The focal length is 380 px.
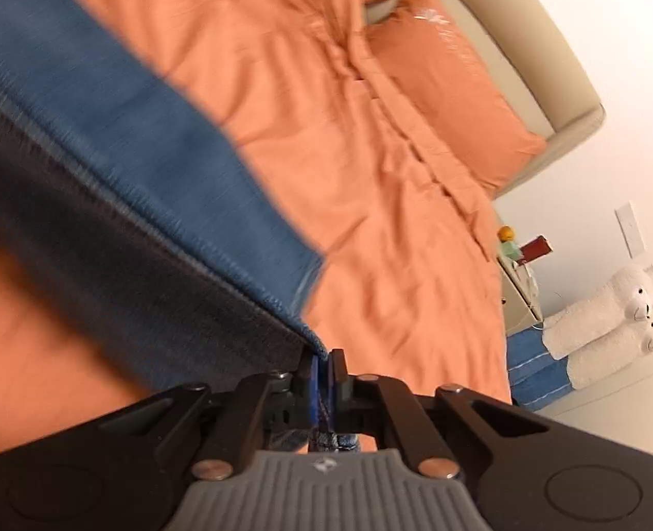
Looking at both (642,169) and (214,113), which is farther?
(642,169)

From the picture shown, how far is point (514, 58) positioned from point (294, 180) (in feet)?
3.598

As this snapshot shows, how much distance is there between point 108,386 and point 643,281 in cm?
175.2

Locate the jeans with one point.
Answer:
(89, 152)

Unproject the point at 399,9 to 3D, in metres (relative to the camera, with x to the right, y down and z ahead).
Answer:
(0.216, -0.774, 0.942)

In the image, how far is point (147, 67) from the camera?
354 mm

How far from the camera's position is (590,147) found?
1203mm

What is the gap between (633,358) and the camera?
129.8 centimetres

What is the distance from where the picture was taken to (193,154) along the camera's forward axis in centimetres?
35.0

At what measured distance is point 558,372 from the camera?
58.43 inches

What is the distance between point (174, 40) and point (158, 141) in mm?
196

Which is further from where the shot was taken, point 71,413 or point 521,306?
point 521,306

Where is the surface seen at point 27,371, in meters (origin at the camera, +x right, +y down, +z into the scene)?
(-0.185, 0.065, 0.172)

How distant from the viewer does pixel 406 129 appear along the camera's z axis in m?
0.844

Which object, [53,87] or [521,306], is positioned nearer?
[53,87]

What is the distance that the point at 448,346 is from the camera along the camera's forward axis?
509mm

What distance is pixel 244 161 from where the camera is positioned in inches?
15.70

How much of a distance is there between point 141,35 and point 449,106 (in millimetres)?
845
